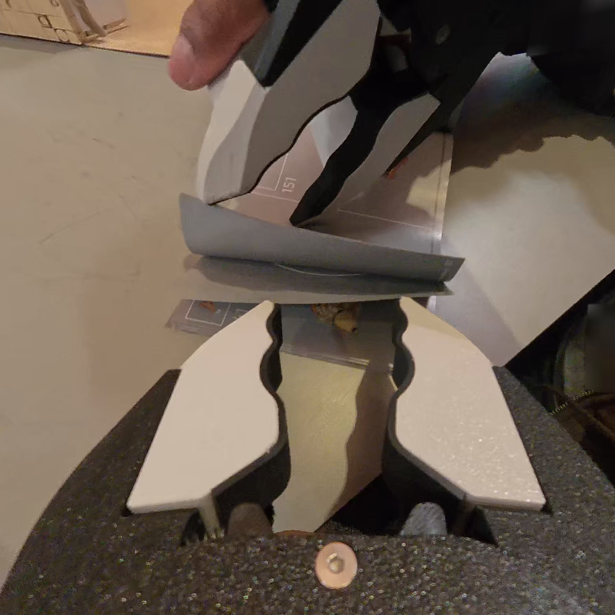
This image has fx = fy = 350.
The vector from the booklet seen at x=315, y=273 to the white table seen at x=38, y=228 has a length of sixteen centimetres.
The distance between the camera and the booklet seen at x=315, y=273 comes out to sixteen centimetres.
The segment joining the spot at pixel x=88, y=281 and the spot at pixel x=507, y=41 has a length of twenty-two centimetres.
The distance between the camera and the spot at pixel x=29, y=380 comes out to sixteen centimetres.
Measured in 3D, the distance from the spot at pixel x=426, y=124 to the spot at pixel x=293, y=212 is eight centimetres.
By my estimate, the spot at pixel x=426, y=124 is seventeen centimetres from the camera.
